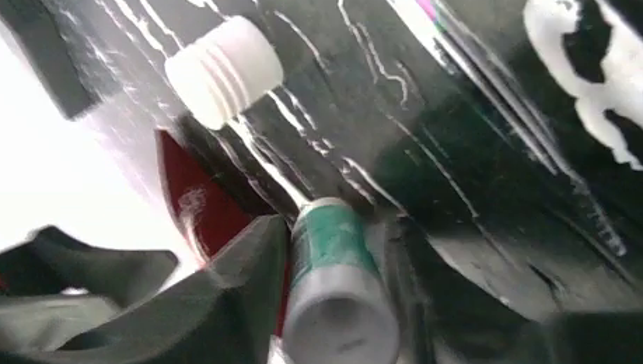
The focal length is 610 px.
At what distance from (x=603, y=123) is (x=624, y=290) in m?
0.035

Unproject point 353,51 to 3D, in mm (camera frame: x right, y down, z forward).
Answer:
(6, -25, 114)

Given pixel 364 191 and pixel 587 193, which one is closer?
pixel 587 193

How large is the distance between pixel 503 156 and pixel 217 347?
5.4 cm

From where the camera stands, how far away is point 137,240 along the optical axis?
916 millimetres

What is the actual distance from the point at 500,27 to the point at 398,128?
1.73 inches

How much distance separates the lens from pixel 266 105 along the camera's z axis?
0.576 feet

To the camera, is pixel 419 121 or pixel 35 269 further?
pixel 35 269

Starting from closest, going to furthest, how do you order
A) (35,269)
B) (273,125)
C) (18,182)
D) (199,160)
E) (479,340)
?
1. (479,340)
2. (273,125)
3. (199,160)
4. (35,269)
5. (18,182)

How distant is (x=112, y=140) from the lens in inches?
23.71

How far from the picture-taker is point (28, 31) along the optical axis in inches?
15.06

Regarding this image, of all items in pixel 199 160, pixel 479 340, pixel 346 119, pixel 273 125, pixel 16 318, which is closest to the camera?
pixel 479 340

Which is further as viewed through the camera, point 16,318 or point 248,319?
point 16,318

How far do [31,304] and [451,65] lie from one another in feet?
1.095

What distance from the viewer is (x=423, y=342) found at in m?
0.096

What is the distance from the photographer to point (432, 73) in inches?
3.86

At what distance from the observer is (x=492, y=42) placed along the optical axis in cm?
8.1

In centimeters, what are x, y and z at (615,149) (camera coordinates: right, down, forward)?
(3.8, -0.4, 7.6)

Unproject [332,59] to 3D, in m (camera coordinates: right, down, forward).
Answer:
(0.002, -0.025, 0.123)

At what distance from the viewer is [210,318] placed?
90 mm

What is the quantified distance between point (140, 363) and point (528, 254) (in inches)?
2.95

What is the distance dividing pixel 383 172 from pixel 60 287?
0.364 meters

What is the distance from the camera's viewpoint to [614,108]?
2.81 inches
